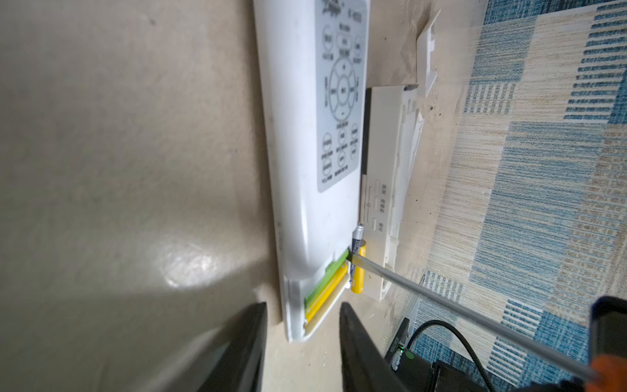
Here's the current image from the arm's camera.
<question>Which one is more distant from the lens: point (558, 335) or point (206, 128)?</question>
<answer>Point (558, 335)</answer>
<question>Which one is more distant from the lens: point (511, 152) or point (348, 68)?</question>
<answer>Point (511, 152)</answer>
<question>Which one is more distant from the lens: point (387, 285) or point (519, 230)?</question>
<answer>Point (519, 230)</answer>
